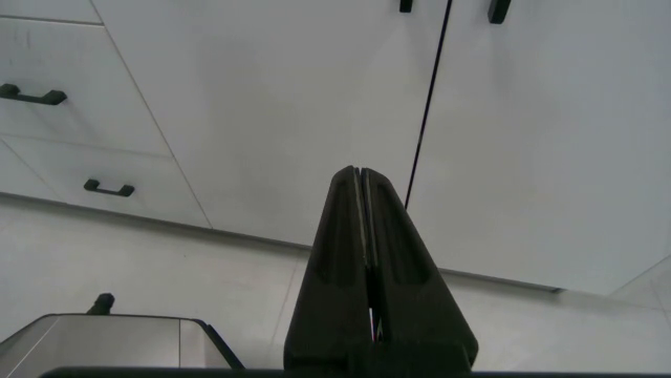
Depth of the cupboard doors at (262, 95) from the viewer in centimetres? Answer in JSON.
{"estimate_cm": 45.4}

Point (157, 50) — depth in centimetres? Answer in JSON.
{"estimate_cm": 42.9}

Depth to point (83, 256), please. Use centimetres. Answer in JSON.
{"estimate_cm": 82.3}

